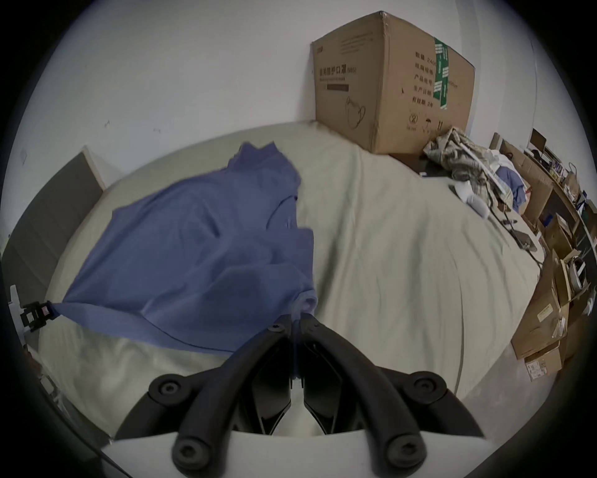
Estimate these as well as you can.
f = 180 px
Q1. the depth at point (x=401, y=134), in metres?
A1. 0.455 metres.

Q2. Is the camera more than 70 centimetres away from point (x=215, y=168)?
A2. Nope.

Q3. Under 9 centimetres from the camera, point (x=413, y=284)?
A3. Nope.

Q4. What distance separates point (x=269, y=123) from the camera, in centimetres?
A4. 84.5 centimetres.

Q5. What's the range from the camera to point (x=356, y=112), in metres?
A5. 0.501 metres.

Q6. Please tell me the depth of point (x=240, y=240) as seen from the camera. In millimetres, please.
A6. 242 millimetres.

